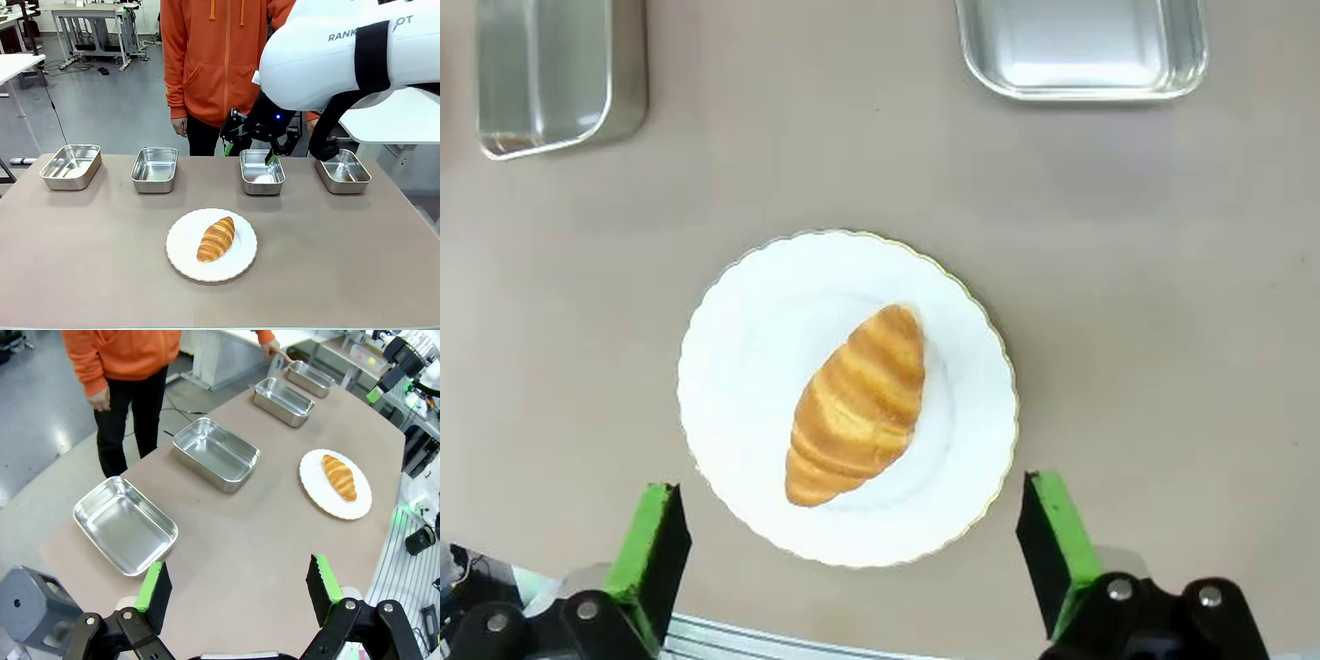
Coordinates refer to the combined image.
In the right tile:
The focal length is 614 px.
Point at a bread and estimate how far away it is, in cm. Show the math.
Position in the image: (859, 402)
Edges: (800, 395), (918, 418)
Apparent size = √((918 − 800)² + (418 − 395)²) = 120 px
True size ≈ 6.9 cm
Depth = focal length × true size / apparent size = 614 × 6.9 / 120 = 35.3 cm
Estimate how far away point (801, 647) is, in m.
0.616
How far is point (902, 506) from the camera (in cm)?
38.4
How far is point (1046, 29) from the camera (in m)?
0.307
